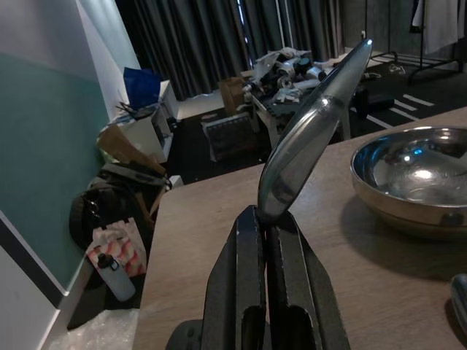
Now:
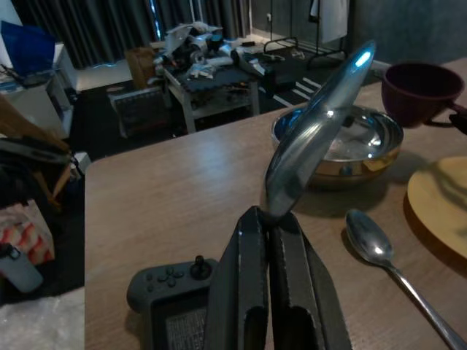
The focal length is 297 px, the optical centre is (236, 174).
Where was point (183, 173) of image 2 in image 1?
hidden
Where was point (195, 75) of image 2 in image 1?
[282, 100]
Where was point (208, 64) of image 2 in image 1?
[295, 88]
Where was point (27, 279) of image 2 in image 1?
[123, 289]
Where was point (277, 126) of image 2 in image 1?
[357, 157]
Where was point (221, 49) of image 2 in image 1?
[309, 72]
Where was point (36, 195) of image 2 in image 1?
[135, 213]
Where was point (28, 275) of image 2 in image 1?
[124, 285]
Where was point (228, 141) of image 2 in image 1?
hidden
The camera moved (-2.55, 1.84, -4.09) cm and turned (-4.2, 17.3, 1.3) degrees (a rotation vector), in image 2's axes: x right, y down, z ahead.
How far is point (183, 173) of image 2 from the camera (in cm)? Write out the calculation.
In image 1: hidden, so can't triangulate
Depth ~ 46.3 cm
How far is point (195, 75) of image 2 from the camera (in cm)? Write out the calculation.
In image 1: (282, 100)
Lens distortion: small
Corrected for the turn = (282, 100) rotated by (4.2, -17.3, -1.3) degrees = (190, 76)
Parallax in x = 190 - 195 = -5 px, too small to triangulate
Depth ~ 160.7 cm
